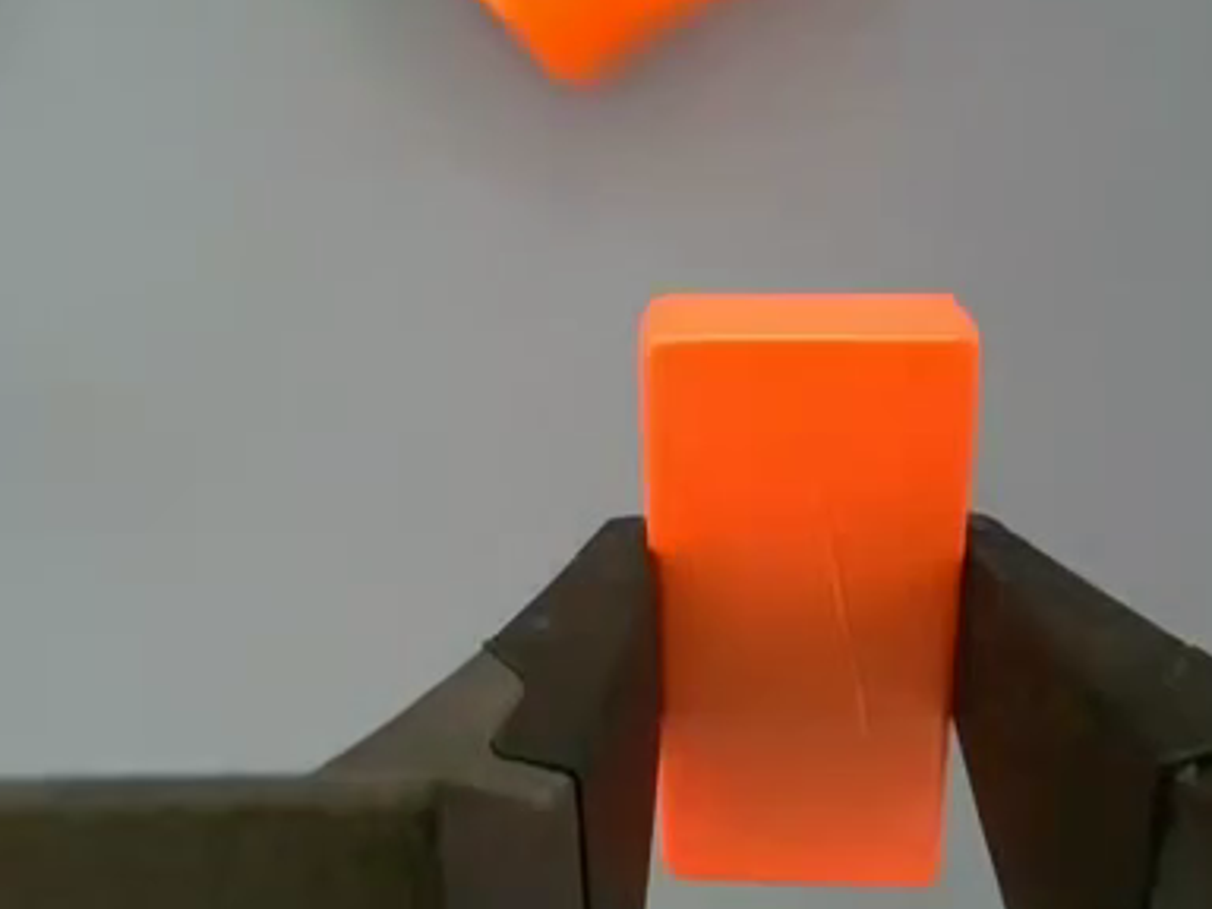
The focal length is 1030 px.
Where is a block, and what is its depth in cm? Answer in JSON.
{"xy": [809, 405], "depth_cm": 9.0}
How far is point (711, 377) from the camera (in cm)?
9.0
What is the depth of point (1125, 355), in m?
0.283
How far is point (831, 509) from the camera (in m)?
0.093
